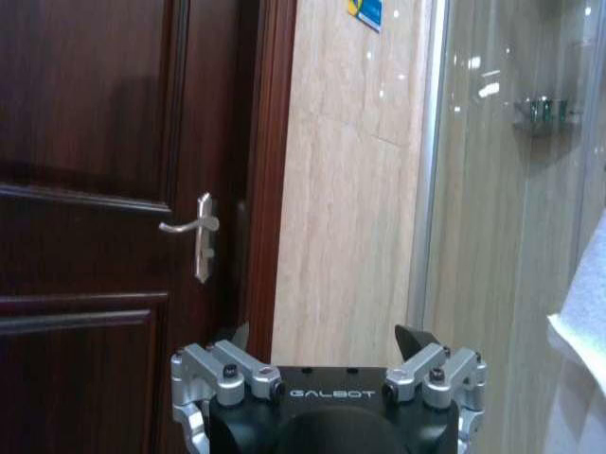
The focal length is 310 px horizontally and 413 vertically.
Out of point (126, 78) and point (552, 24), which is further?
point (552, 24)

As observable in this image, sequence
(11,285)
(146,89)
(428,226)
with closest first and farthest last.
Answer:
1. (11,285)
2. (146,89)
3. (428,226)

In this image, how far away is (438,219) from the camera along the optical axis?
0.951m

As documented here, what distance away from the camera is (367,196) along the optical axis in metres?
0.828

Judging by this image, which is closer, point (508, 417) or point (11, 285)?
point (11, 285)

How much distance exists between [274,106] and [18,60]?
16.43 inches

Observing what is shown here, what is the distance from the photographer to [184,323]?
2.162ft

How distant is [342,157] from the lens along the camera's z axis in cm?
76.5

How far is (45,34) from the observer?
498mm

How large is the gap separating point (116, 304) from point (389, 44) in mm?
812

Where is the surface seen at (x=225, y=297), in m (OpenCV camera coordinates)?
(-0.190, 0.113, 0.681)

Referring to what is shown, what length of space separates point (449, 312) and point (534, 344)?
21.8cm

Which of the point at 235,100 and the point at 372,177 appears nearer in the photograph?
the point at 235,100

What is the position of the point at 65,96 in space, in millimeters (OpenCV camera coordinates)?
(-421, -172, 518)

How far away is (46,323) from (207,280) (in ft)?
0.918

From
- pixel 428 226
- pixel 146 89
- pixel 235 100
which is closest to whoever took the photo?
pixel 146 89

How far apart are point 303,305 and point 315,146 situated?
11.16 inches

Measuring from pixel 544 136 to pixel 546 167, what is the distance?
2.29 inches

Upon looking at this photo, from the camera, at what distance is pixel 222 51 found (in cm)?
66.6

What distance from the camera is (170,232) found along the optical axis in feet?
1.917

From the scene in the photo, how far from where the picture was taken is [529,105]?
30.14 inches

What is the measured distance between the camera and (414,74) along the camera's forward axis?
0.916m

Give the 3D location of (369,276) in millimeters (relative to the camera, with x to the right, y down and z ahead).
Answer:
(164, 97, 854)
